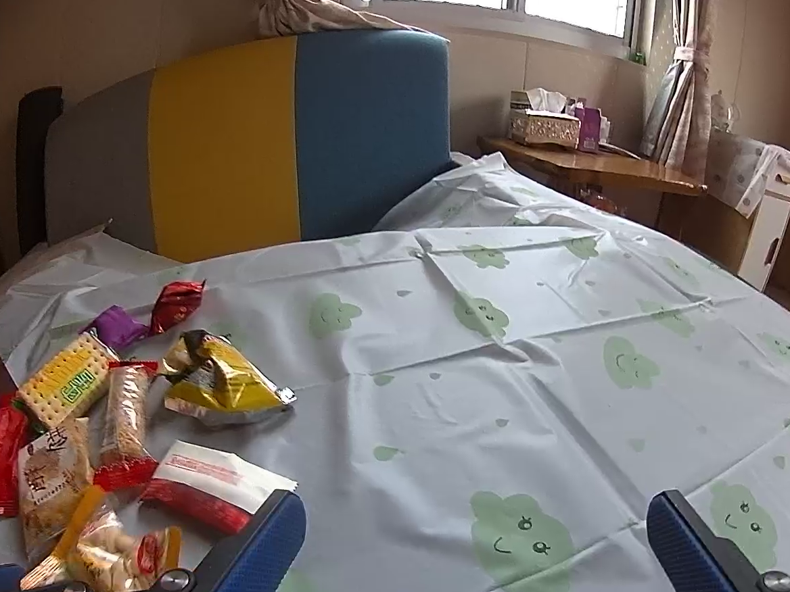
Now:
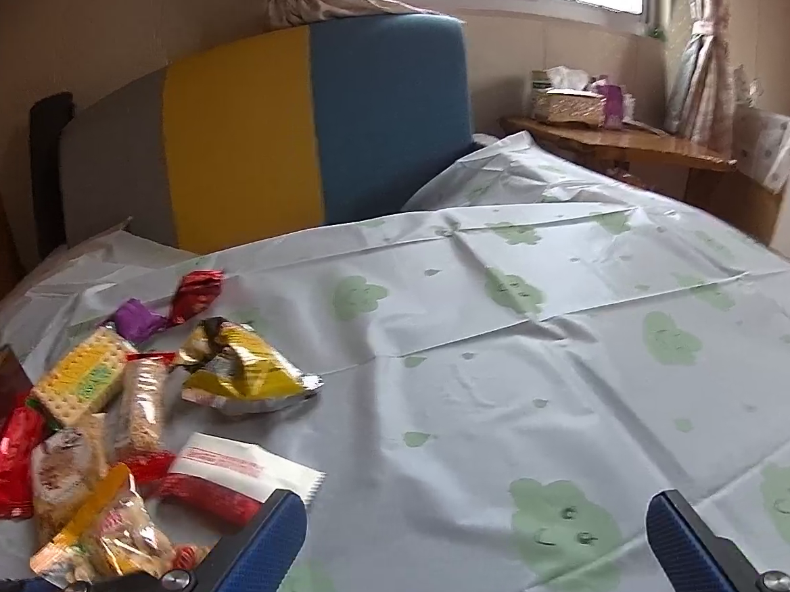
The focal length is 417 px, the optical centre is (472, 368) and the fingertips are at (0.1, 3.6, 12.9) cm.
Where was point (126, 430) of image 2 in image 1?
[111, 435]
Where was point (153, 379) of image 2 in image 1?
[136, 387]
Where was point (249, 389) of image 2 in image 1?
[229, 401]
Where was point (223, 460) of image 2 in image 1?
[205, 468]
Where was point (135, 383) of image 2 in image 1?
[119, 390]
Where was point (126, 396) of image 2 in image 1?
[111, 402]
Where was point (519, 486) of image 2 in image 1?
[480, 499]
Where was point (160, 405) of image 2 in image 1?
[142, 412]
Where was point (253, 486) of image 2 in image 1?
[233, 493]
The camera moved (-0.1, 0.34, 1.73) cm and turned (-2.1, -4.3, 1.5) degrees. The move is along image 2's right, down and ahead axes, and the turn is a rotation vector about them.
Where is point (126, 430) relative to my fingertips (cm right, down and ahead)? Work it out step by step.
Same point in image 1: (111, 435)
Lens distortion: too large to triangulate
Depth by eye ≈ 18.2 cm
Right of the camera ≈ -20.7 cm
Down from the camera ≈ 3.7 cm
Offset = (right, down, depth) - fingertips = (-20.7, 3.7, 18.2) - (0.1, 3.6, 12.9) = (-20.8, 0.1, 5.3) cm
Between the fingers? no
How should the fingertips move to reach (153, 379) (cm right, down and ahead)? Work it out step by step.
Same point in image 1: (136, 387)
Lens distortion: too large to triangulate
Depth by eye ≈ 22.1 cm
Right of the camera ≈ -21.7 cm
Down from the camera ≈ 0.8 cm
Offset = (right, down, depth) - fingertips = (-21.7, 0.8, 22.1) - (0.1, 3.6, 12.9) = (-21.8, -2.8, 9.2) cm
Between the fingers? no
